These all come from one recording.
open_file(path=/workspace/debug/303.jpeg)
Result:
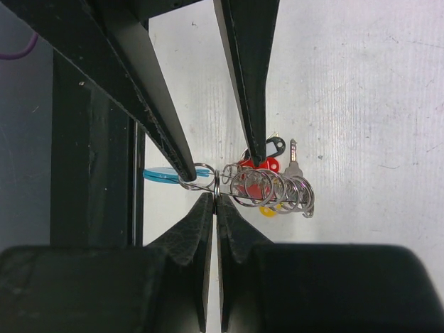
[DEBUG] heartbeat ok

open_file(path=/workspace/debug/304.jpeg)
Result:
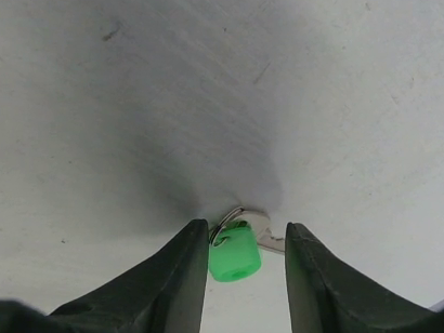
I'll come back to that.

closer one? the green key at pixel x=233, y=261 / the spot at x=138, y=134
the spot at x=138, y=134
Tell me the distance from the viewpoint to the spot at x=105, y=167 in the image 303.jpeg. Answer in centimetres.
approximately 38.9 cm
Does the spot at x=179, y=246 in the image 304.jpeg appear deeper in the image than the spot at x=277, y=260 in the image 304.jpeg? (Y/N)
N
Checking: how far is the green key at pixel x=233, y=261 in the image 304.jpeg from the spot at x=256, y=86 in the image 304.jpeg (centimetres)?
approximately 8.5 cm
